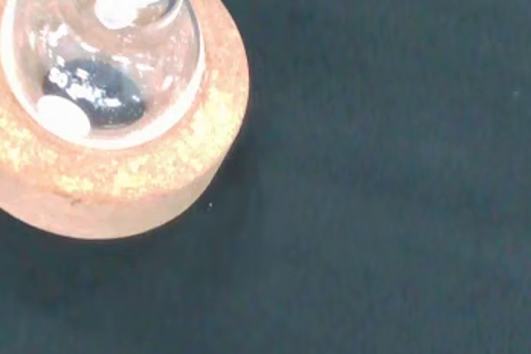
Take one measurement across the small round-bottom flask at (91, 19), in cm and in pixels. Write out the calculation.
Real span ≈ 4.7 cm
Edge pixels: (3, 15), (197, 25)
Span in pixels = √((197 - 3)² + (25 - 15)²) = 194 px
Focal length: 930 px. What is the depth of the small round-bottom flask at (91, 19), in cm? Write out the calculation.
Distance = focal length · real span / span in pixels = 930 · 4.7 / 194 = 22.5 cm
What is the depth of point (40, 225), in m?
0.248
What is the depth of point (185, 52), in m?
0.234
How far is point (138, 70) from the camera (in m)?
0.228
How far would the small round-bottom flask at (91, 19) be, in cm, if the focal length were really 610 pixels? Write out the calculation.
Distance = focal length · real span / span in pixels = 610 · 4.7 / 194 = 14.8 cm
